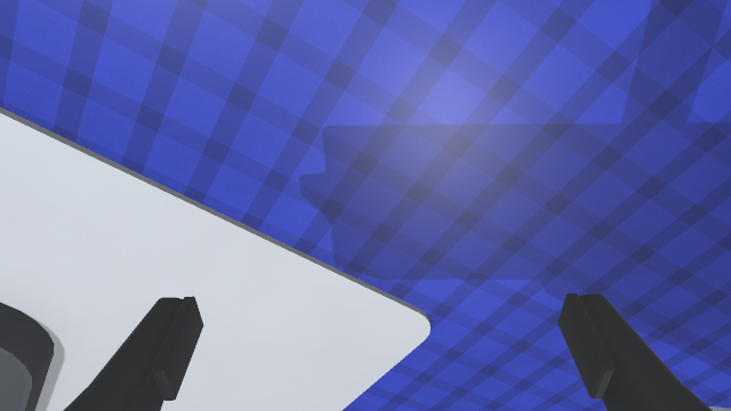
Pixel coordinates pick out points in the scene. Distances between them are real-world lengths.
(1) Straight-line distance, pixel (x=194, y=385) to pixel (x=635, y=186)?
Solution: Approximately 20.9 centimeters
(2) does pixel (x=194, y=385) exceed 10 centimeters in distance from the camera
Return a boolean.
Solution: True
(3) In the actual world, pixel (x=138, y=119) is how far from pixel (x=600, y=260)?
Solution: Approximately 16.9 centimeters
(4) What's the range from the camera to pixel (x=32, y=327)?
Solution: Approximately 19.6 centimeters
(5) Tell me how far into the scene pixel (x=635, y=186) sits, measured from the camera.
Solution: Approximately 15.6 centimeters
